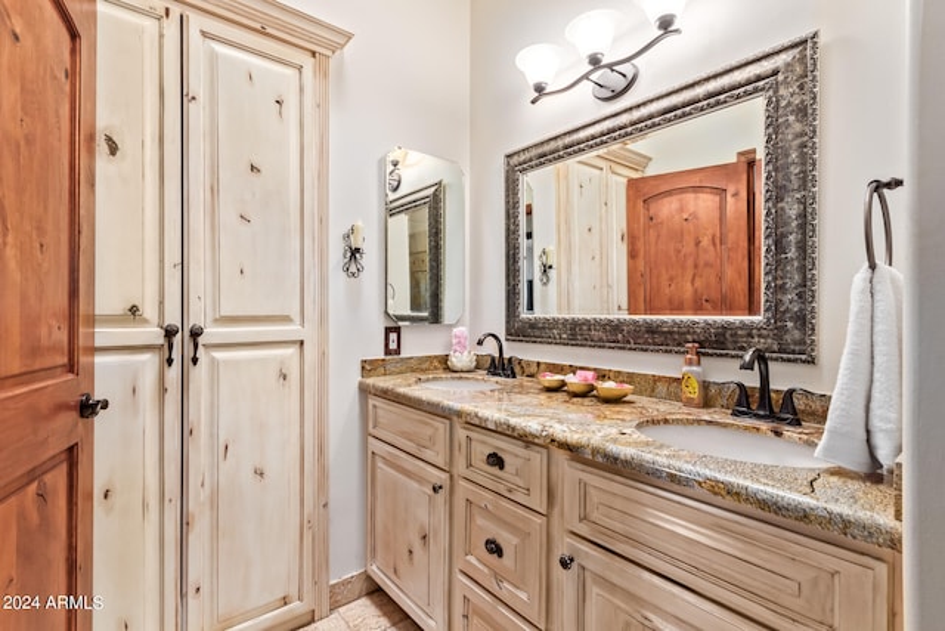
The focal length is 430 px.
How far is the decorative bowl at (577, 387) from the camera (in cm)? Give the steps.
Edge pixels: (565, 387), (593, 390)
Real span: about 9.5 cm
Span in pixels = sqrt((593 - 565)^2 + (390 - 387)^2) = 28 px
Distance from the camera = focal length * real span / span in pixels = 430 * 9.5 / 28 = 145.9 cm
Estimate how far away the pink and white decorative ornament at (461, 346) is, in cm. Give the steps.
Edge pixels: (462, 325), (461, 372)
Real span: about 21.3 cm
Span in pixels = sqrt((462 - 461)^2 + (372 - 325)^2) = 47 px
Distance from the camera = focal length * real span / span in pixels = 430 * 21.3 / 47 = 194.9 cm
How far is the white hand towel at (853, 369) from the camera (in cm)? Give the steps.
Edge pixels: (862, 267), (865, 473)
Real span: about 37.2 cm
Span in pixels = sqrt((865 - 862)^2 + (473 - 267)^2) = 206 px
Distance from the camera = focal length * real span / span in pixels = 430 * 37.2 / 206 = 77.7 cm
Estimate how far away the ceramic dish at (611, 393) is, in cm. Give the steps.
Edge pixels: (594, 390), (633, 390)
Real span: about 12.0 cm
Span in pixels = 633 - 594 = 39 px
Distance from the camera = focal length * real span / span in pixels = 430 * 12.0 / 39 = 132.3 cm
